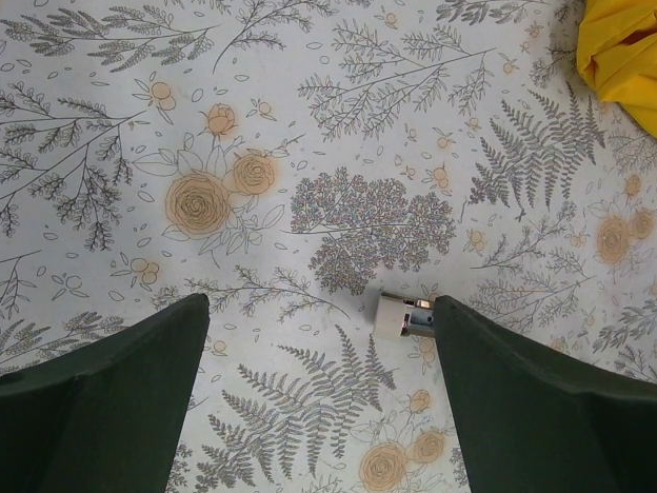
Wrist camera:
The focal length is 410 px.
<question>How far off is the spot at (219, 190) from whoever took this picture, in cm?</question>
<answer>The spot at (219, 190) sits about 26.3 centimetres away.</answer>
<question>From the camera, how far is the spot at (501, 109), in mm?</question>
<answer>It's 330 millimetres away.</answer>
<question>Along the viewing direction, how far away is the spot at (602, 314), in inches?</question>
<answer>Its depth is about 14.8 inches.</answer>
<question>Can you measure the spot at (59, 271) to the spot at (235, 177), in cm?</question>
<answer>Somewhere around 11.7 centimetres.</answer>
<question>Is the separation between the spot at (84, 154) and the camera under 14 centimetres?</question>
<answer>No</answer>
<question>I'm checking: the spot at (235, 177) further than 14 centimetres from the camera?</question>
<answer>Yes</answer>
